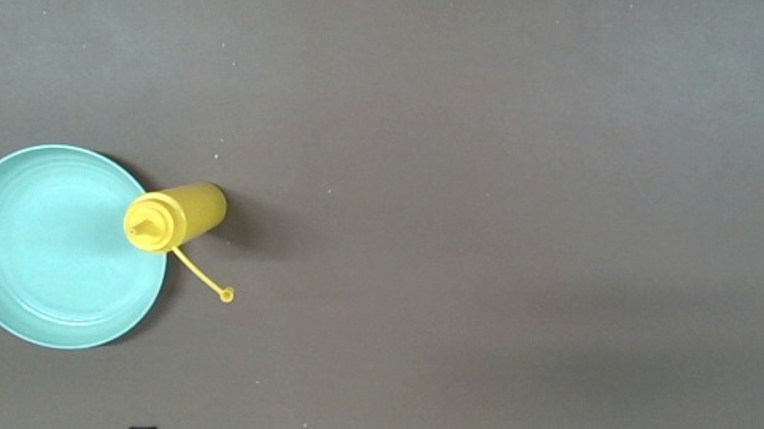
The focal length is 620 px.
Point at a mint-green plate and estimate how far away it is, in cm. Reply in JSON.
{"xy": [50, 262], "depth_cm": 60.3}
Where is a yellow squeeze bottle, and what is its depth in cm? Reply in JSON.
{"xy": [169, 218], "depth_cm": 45.2}
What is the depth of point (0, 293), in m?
0.598
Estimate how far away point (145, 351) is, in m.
0.626
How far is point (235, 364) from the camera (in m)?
0.629
